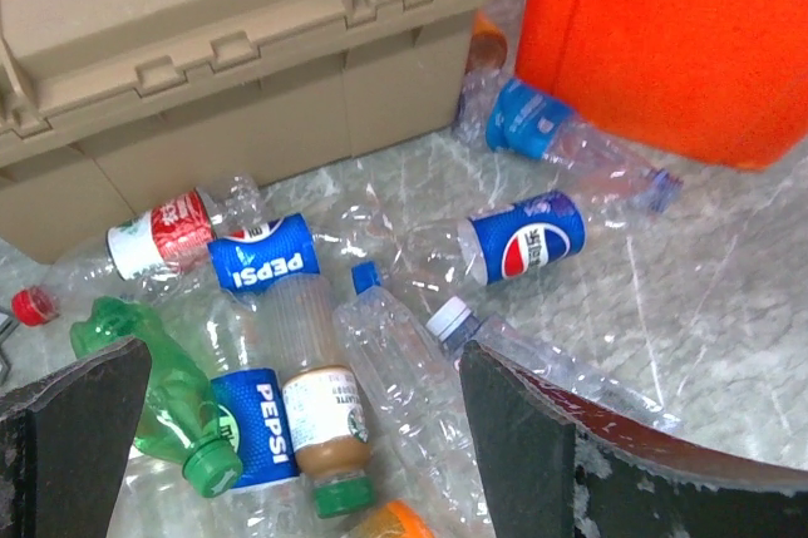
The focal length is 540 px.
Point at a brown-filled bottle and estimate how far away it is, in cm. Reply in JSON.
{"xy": [320, 391], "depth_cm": 36.7}
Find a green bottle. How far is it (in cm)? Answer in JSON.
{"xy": [176, 435], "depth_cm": 31.8}
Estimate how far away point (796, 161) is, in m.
0.456
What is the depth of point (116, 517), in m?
0.394
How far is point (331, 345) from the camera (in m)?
0.386
